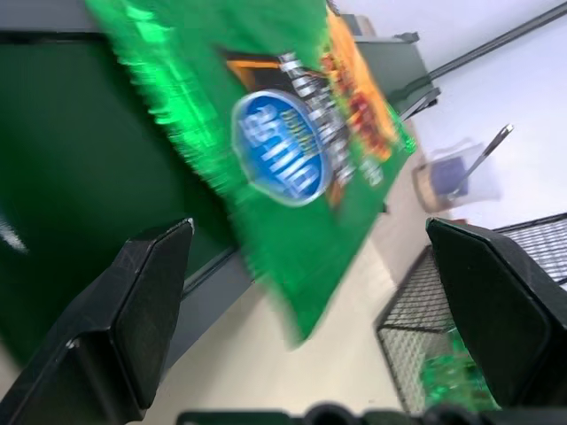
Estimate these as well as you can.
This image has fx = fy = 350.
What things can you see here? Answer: A green packet, gripper jaws, a wire basket, a clear cup
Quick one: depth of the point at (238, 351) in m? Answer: In camera coordinates, the point at (238, 351) has a depth of 0.219 m.
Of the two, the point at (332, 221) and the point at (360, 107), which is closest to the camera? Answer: The nearer to the camera, of the point at (332, 221) and the point at (360, 107), is the point at (332, 221).
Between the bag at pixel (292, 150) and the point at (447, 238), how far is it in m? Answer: The bag at pixel (292, 150) lies at a distance from the point at (447, 238) of about 0.065 m.
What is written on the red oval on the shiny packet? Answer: The oval is blue, not red; its lettering is too blurry to read.
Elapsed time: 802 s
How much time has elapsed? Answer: 802 s
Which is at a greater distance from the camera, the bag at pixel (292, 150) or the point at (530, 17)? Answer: Between the bag at pixel (292, 150) and the point at (530, 17), the object deeper in the scene is the point at (530, 17).
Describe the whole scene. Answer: A shiny packet with a printed oval label is close to the camera, between two dark gripper jaws. Behind it is a pale surface with a wire mesh basket and a clear container holding a thin stick-like item. The picture is tilted and partly blurred.
